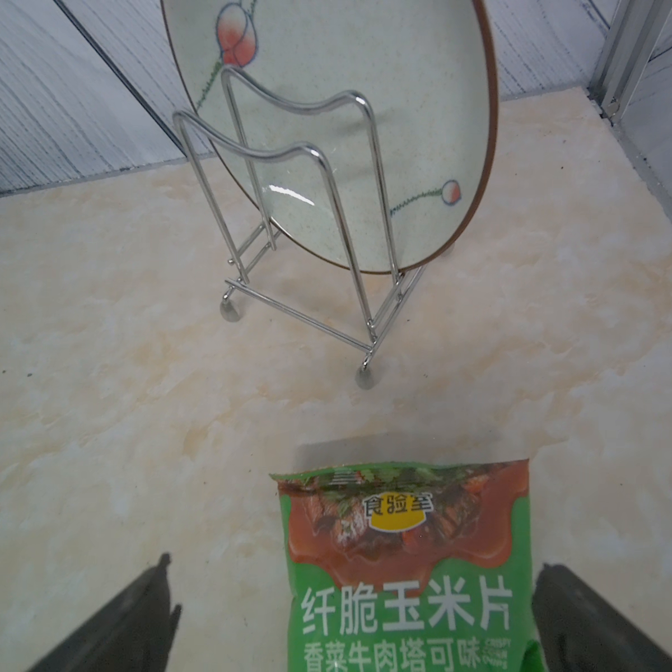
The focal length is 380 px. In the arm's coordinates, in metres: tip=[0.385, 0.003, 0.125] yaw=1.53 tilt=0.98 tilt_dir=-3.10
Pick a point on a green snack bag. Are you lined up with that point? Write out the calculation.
Green snack bag: pixel (409, 581)
Where the gripper would land if lowered straight down: (378, 578)
Error right in the picture ≈ 0.012 m
Error up in the picture ≈ -0.002 m
Picture right, in the arm's axes = (cos(yaw), sin(yaw)) = (cos(1.53), sin(1.53)) = (0.041, 0.999)
Picture up, in the arm's axes = (-sin(yaw), cos(yaw)) = (-0.999, 0.041)
Move = error right × picture right + error up × picture up = 0.012 × (0.041, 0.999) + (-0.002) × (-0.999, 0.041) = (0.002, 0.012) m
New position = tip + move = (0.385, 0.003) + (0.002, 0.012) = (0.387, 0.015) m
Distance to move = √(0.002² + 0.012²) = 0.012 m
Lined up (within 0.02 m)? 0.012 < 0.02, so yes
